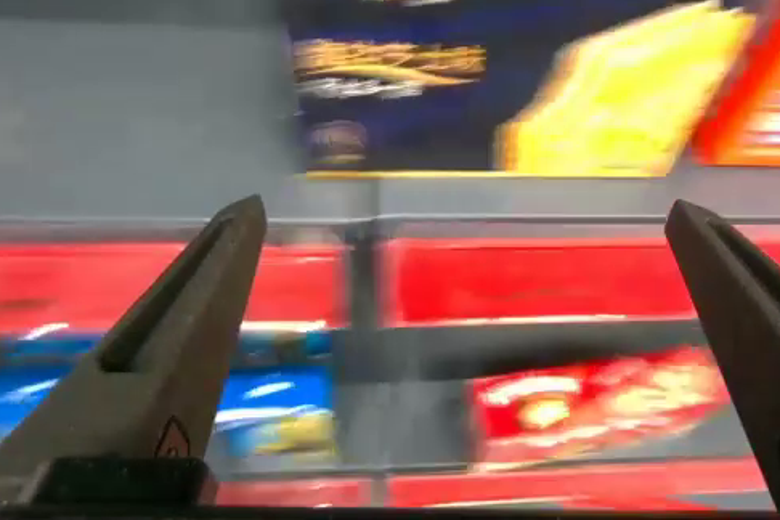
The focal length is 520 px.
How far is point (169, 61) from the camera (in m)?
0.256
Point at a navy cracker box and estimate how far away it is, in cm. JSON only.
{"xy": [501, 56], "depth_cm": 18.1}
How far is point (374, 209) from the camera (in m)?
0.215
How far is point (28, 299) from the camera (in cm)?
20.3
